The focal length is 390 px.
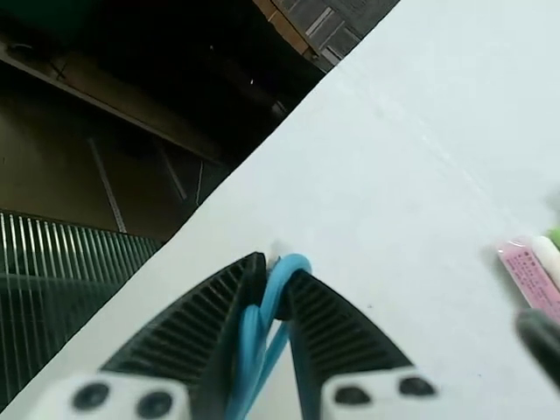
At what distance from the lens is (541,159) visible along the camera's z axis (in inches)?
10.35

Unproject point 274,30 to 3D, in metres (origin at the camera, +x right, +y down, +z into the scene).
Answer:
(-0.048, -0.562, 1.236)

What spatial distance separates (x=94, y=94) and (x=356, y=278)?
117.3 centimetres

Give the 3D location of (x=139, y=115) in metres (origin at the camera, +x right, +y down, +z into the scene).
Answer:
(-0.499, -0.317, 1.316)

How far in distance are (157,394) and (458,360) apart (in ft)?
0.781

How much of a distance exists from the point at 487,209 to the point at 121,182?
162.5cm

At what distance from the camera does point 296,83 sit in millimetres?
1349

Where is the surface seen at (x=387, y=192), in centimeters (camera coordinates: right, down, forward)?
(7.8, -1.5, 31.4)

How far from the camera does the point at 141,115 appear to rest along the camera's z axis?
1.319 m

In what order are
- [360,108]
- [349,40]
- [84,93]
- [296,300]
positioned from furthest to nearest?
[349,40] → [84,93] → [360,108] → [296,300]

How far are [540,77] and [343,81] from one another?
15.5cm

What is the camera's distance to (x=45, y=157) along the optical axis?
1.441 metres

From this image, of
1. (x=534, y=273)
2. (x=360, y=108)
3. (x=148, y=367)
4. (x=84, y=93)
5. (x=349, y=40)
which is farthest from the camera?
(x=349, y=40)

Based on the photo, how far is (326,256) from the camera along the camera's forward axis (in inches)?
12.93

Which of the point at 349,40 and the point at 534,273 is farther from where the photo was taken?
the point at 349,40

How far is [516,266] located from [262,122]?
1.308 metres

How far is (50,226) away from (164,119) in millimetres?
507

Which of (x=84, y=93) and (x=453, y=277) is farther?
(x=84, y=93)

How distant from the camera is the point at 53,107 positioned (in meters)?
1.707

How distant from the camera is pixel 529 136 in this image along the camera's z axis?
27.0 centimetres

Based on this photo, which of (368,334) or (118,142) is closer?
(368,334)

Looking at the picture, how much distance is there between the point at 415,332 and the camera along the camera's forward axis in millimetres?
278

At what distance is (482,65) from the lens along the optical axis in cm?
30.0
